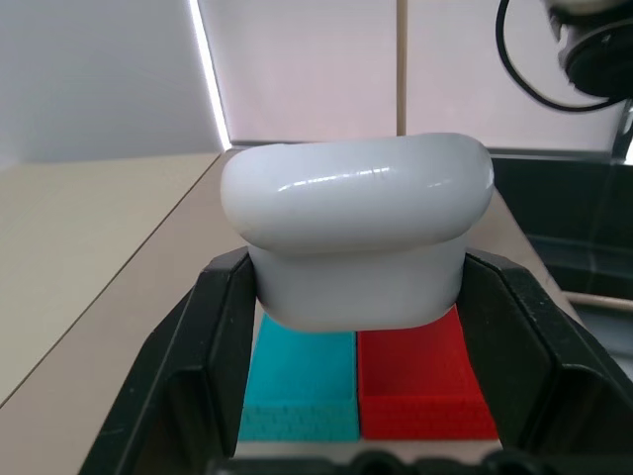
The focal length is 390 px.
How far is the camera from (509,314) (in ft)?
0.231

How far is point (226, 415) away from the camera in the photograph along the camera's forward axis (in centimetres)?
6.6

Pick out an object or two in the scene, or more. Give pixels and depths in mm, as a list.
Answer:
- case (356, 238): 75 mm

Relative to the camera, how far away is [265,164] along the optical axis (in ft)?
0.253

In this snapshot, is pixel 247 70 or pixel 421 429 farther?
pixel 247 70

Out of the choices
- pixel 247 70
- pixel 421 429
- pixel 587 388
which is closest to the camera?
pixel 587 388

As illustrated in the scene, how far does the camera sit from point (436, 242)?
0.078 meters

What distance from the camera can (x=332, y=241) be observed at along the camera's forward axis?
7.6cm

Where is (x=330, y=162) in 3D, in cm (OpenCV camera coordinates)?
(0.3, -1.5, 7.5)

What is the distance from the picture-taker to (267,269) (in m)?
0.087

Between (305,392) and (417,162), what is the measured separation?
18.4cm

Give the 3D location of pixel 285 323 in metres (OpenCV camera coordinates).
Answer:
(-0.008, 0.021, 0.095)

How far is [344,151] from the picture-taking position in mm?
77

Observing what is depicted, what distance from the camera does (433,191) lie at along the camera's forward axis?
7.1cm

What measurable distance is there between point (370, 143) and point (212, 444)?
6.3cm

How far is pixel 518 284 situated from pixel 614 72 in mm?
225

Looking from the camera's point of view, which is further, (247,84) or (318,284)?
(247,84)

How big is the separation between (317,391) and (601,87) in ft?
0.811
